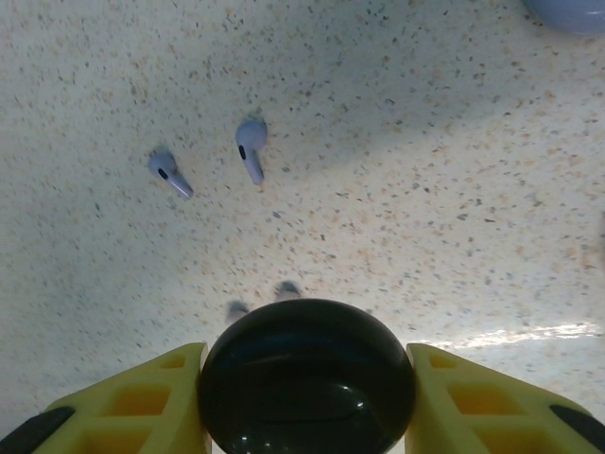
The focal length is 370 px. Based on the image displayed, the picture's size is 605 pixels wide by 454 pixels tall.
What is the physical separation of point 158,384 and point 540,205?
0.555ft

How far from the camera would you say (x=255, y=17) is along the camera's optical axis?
0.189m

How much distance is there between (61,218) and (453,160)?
268 millimetres

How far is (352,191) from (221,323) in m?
0.123

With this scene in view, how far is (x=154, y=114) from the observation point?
0.732ft

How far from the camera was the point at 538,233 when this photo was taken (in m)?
0.168

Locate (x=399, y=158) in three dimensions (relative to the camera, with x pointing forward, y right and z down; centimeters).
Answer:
(18.1, 4.7, -3.5)

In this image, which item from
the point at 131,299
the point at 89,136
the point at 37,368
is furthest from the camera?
the point at 37,368

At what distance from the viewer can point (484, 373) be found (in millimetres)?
75

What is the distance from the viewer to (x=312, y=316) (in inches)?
3.03

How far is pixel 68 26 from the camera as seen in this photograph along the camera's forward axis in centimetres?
23.0

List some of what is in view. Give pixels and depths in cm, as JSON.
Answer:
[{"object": "black case", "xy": [307, 379], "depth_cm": 7.3}]

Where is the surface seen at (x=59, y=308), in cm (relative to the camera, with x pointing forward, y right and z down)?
(29.5, -19.7, 6.3)

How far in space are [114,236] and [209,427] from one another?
212mm

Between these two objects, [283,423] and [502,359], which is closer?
[283,423]

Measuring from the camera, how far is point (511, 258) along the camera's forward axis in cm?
17.4

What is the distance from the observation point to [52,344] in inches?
12.16

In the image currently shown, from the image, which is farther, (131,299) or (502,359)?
(131,299)
